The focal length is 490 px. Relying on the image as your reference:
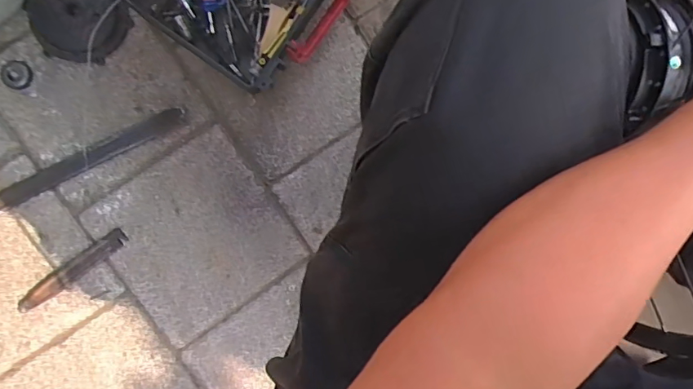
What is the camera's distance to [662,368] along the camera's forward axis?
470 mm

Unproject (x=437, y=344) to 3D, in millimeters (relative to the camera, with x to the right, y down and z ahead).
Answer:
(40, 66, 214)

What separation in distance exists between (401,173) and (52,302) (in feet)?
2.13

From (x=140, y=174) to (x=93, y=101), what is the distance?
122 mm

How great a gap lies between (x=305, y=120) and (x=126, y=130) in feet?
0.85

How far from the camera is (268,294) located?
745 millimetres

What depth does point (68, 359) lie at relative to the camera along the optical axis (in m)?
0.72

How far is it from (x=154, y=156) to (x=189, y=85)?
118mm

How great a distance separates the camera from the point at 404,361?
0.711ft

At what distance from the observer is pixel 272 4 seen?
69.0 centimetres

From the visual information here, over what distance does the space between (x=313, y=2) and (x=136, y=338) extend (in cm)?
55.4

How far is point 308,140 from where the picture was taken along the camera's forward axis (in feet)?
2.46

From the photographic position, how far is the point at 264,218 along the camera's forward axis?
74.3cm

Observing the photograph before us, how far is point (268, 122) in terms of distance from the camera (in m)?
0.74

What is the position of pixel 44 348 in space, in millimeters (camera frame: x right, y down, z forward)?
(-444, 227, 716)

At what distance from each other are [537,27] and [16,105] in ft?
2.29

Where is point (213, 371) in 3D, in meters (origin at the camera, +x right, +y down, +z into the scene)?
(-0.202, 0.269, 0.740)

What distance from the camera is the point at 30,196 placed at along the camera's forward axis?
27.21 inches
